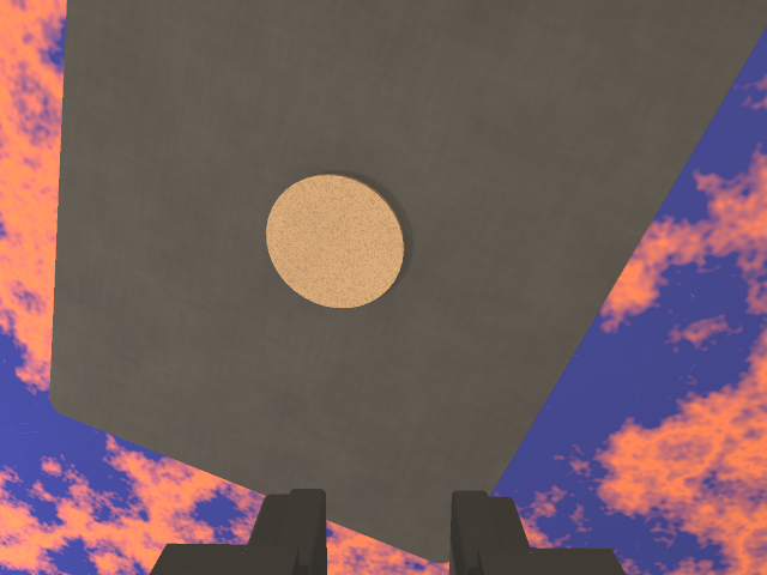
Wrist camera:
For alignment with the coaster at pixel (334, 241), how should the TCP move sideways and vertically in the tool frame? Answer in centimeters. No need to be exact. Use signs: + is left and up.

4, 2

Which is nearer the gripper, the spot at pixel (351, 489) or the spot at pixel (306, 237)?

spot at pixel (306, 237)

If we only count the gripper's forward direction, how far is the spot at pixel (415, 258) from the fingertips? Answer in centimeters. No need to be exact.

28

